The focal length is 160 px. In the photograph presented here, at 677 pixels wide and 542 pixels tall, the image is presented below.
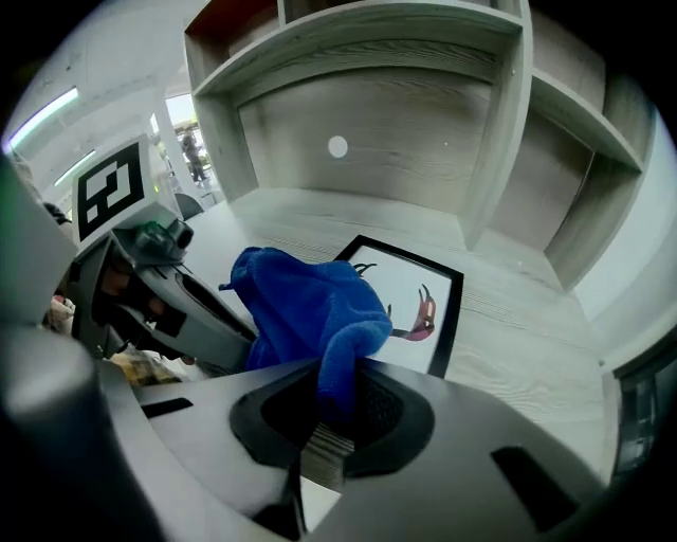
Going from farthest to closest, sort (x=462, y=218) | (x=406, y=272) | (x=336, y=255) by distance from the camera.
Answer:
(x=462, y=218) > (x=336, y=255) > (x=406, y=272)

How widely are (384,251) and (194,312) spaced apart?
0.699 ft

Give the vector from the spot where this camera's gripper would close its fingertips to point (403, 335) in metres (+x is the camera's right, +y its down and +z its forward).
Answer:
(0.068, 0.004, 0.032)

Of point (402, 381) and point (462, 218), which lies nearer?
point (402, 381)

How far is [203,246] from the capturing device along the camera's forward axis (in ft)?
0.907

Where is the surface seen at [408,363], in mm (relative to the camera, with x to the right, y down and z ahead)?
(61, 77, 122)

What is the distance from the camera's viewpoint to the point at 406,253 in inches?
8.27

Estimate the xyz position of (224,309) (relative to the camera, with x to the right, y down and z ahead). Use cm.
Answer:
(-11.1, 3.4, 13.4)

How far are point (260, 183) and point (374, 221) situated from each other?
0.449 m

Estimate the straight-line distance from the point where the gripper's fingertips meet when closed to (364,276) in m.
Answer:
0.102

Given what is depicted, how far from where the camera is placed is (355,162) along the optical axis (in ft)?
1.068

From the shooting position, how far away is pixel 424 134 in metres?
0.224

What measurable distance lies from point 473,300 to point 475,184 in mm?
215

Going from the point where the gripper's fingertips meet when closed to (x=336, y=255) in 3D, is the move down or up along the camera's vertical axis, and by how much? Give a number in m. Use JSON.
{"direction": "up", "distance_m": 0.080}

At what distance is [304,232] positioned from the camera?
10.75 inches

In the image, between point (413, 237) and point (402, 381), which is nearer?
point (402, 381)

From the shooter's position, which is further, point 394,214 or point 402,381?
point 394,214

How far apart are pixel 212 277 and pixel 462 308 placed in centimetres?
35.0

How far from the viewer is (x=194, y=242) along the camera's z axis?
0.291 meters

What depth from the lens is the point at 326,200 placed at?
359 millimetres

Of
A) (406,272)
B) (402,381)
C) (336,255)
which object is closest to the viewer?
(402,381)

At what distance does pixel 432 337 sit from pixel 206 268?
1.106ft

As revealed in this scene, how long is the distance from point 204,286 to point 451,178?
433mm

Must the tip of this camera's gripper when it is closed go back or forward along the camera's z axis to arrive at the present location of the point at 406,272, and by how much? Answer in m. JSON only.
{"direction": "forward", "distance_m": 0.081}

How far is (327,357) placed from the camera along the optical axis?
0.089 meters

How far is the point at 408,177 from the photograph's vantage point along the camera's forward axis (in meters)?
0.297

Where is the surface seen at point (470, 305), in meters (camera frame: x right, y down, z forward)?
(0.158, 0.037, 0.158)
